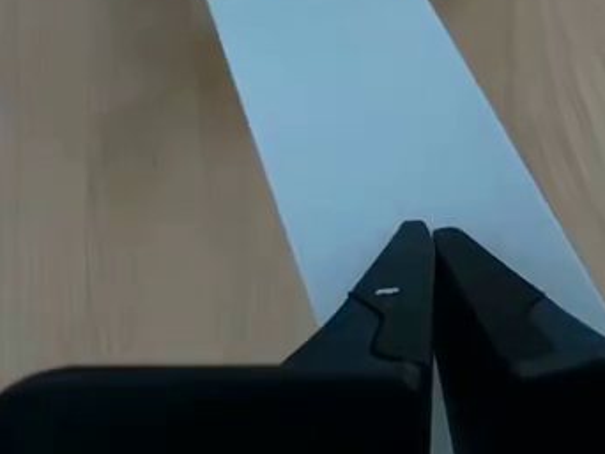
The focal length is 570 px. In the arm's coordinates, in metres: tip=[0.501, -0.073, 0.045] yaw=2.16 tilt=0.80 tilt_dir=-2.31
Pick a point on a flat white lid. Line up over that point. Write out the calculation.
Flat white lid: at (365, 98)
Spot straight below the gripper: (452, 291)
Offset right in the image ≈ -0.011 m
Offset up in the image ≈ 0.031 m
Image right, in the arm's axes = (cos(yaw), sin(yaw)) = (cos(2.16), sin(2.16)) = (-0.556, 0.831)
Image up, in the arm's axes = (-sin(yaw), cos(yaw)) = (-0.831, -0.556)
Move = offset right * image right + offset up * image up = -0.011 * (-0.556, 0.831) + 0.031 * (-0.831, -0.556) = (-0.020, -0.026) m
Goal = tip + move = (0.501, -0.073) + (-0.020, -0.026) = (0.481, -0.099) m
Length of the move = sqrt((-0.020)^2 + (-0.026)^2) = 0.033 m
Lined up already (within 0.02 m)? 0.033 >= 0.02, so no
